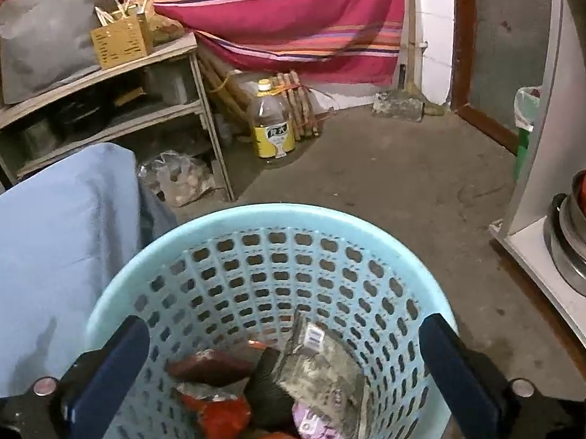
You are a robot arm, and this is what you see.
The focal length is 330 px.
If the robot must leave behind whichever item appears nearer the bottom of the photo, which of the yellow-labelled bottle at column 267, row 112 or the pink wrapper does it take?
The yellow-labelled bottle

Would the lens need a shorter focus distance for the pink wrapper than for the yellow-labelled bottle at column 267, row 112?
Yes

